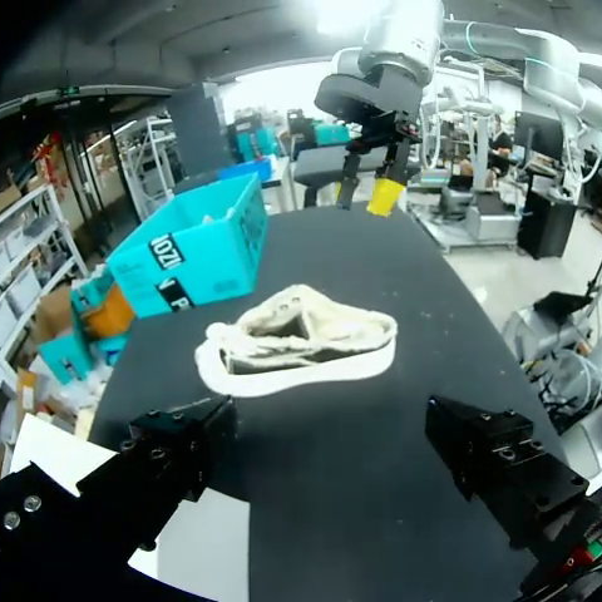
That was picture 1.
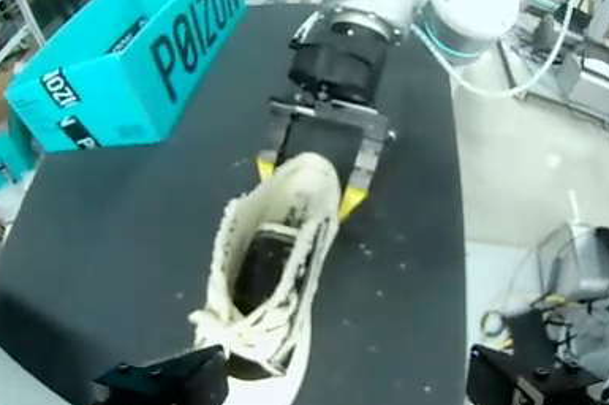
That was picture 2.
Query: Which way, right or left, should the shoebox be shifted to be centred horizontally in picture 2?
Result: right
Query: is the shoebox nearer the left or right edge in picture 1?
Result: left
